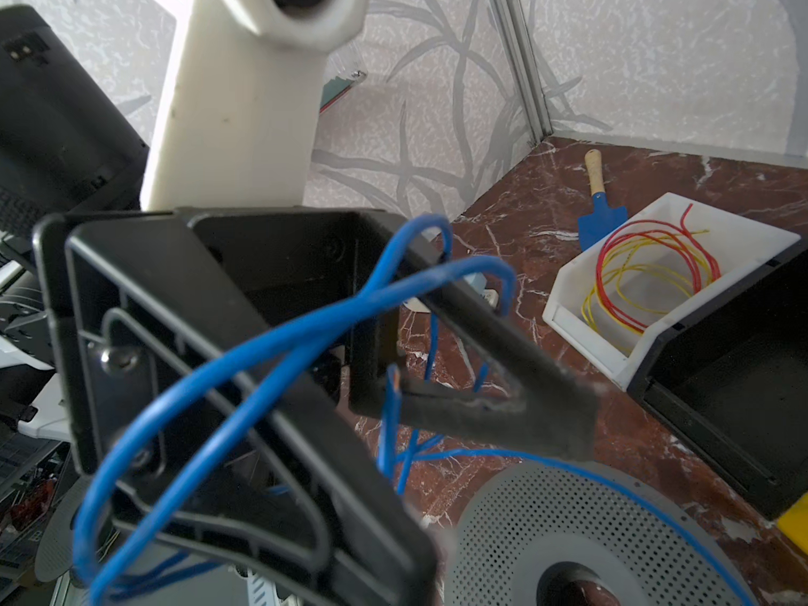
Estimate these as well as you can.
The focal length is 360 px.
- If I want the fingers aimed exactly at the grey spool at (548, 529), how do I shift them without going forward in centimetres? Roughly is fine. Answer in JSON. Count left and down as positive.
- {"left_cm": -16, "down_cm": 21}
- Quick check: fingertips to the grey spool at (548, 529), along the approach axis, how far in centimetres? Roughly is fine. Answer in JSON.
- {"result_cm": 11}
